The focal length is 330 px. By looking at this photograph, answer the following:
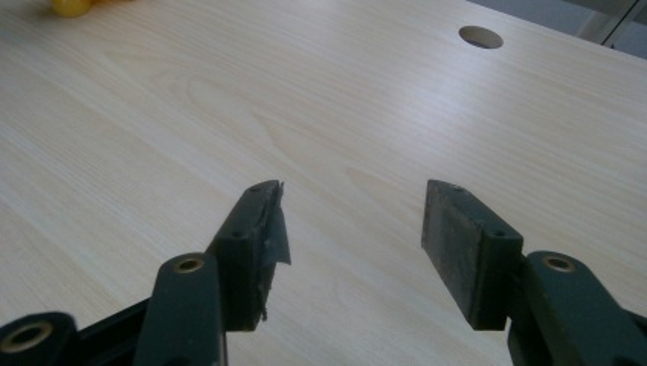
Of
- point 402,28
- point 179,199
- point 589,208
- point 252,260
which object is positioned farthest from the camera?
point 402,28

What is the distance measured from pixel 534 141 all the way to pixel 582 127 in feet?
0.19

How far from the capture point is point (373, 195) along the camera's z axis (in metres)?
0.22

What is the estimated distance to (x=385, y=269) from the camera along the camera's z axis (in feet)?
0.62

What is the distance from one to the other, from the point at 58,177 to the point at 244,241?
204 mm

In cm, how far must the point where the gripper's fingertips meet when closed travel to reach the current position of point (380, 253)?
9.2

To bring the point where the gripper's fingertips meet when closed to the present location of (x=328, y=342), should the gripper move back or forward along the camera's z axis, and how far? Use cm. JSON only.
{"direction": "forward", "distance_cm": 4.9}

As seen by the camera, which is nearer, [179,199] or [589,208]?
[179,199]

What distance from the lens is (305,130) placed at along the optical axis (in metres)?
0.25

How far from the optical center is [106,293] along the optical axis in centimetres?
16.7

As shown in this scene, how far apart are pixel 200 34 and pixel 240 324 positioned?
0.32 metres

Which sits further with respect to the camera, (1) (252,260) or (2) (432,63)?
(2) (432,63)

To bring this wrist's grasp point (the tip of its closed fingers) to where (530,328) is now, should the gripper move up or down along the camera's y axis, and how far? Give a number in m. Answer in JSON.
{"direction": "down", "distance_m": 0.023}

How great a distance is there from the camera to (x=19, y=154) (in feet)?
0.71

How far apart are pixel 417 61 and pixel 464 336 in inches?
10.02

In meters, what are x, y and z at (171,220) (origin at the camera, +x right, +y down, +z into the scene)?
(-0.089, 0.022, 0.196)

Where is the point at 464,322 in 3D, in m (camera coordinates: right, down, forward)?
(0.074, 0.073, 0.173)

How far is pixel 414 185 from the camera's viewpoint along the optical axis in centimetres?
22.8

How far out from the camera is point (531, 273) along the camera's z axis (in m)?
0.07

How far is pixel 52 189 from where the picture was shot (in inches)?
7.94

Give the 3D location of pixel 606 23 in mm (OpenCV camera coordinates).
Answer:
(1052, -591, 1224)

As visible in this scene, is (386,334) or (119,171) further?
(119,171)

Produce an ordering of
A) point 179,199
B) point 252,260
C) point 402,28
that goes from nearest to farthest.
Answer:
point 252,260 < point 179,199 < point 402,28

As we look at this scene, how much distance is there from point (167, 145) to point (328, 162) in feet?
0.37

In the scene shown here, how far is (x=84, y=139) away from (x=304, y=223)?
0.544 ft

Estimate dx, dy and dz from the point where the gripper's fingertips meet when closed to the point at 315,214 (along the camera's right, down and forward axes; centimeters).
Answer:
(-1.4, 1.3, 9.4)

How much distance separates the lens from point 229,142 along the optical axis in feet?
0.78
